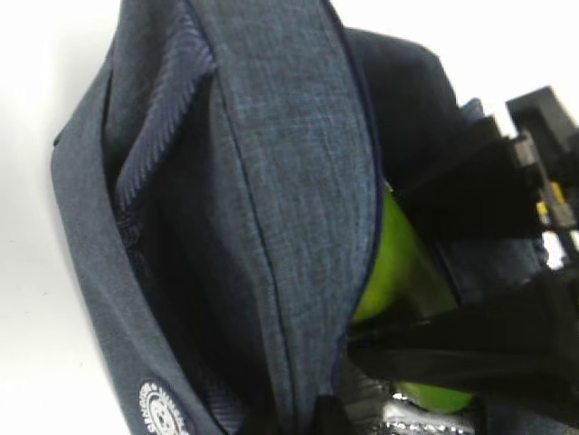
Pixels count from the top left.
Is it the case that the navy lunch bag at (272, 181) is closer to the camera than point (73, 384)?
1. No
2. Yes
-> 2
